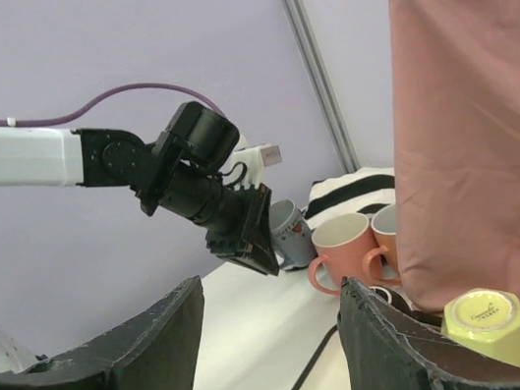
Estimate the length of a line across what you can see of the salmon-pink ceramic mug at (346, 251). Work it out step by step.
Physical size ≈ 8.9 cm
Edge pixels: (311, 262), (377, 243)
Apparent size = √((377 - 311)² + (262 - 243)²) = 69 px
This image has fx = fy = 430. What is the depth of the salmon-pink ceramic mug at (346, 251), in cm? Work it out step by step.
Depth = focal length × physical size / apparent size = 430 × 8.9 / 69 = 55.5 cm
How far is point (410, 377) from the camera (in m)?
0.07
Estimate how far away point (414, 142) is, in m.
0.37
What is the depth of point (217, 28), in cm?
82.5
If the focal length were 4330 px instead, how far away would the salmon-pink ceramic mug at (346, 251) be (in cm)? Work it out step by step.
Depth = focal length × physical size / apparent size = 4330 × 8.9 / 69 = 558.5 cm
